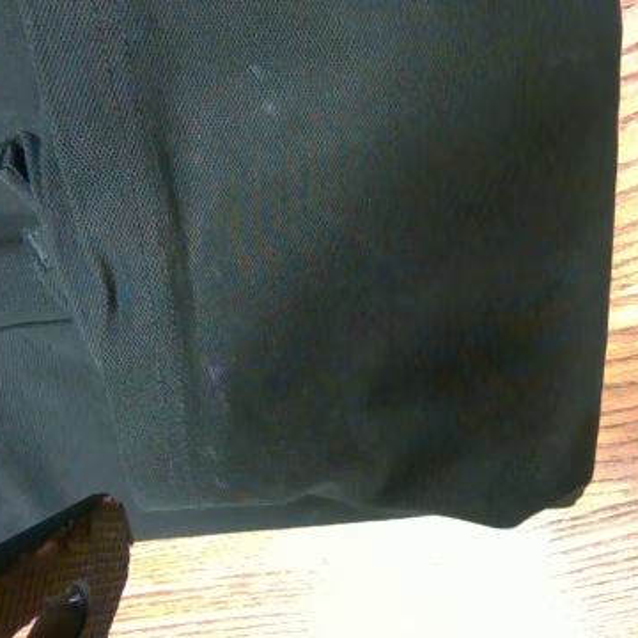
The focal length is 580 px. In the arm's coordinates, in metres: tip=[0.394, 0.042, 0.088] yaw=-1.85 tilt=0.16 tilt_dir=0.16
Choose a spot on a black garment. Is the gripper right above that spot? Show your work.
Black garment: at (252, 330)
Spot straight below the gripper: (413, 365)
Gap right in the image ≈ -0.043 m
Gap up in the image ≈ 0.013 m
Image right, in the arm's axes = (cos(yaw), sin(yaw)) = (cos(-1.85), sin(-1.85)) = (-0.276, -0.961)
Image up, in the arm's axes = (-sin(yaw), cos(yaw)) = (0.961, -0.276)
Move = gap right × image right + gap up × image up = -0.043 × (-0.276, -0.961) + 0.013 × (0.961, -0.276) = (0.024, 0.038) m
New position = tip + move = (0.394, 0.042) + (0.024, 0.038) = (0.418, 0.080) m
Distance to move = √(0.024² + 0.038²) = 0.045 m
Lined up (within 0.02 m)? 0.045 ≥ 0.02, so no
